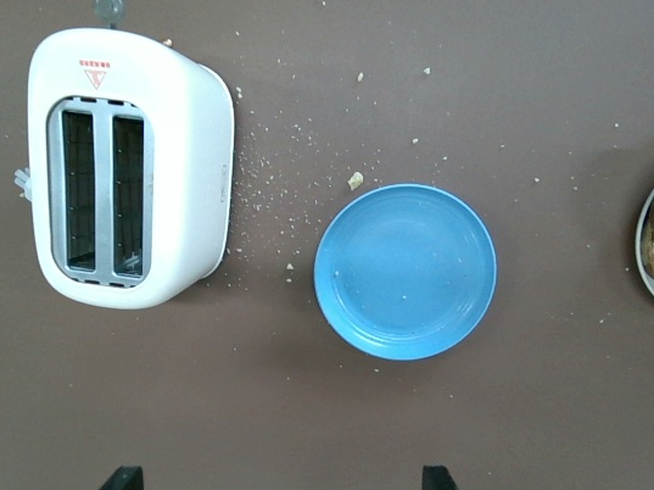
how far ahead along the gripper direction is the blue plate @ (406,265)
37.8 cm in the pointing direction.
what correction lines the end effector up with the blue plate @ (406,265)? horizontal and vertical
11.3 cm right and 6.6 cm up, roughly.
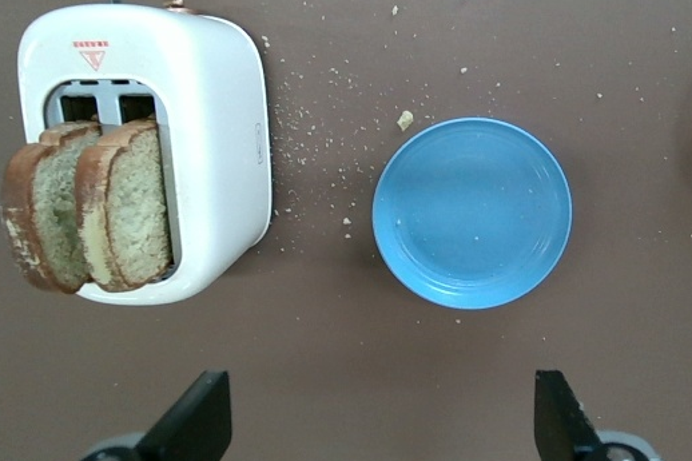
how far ahead along the gripper direction is the toaster @ (116,63)
19.8 cm in the pointing direction.
what correction lines the end effector up with the slice @ (36,201)? horizontal and vertical
22.0 cm left and 4.0 cm up, roughly.
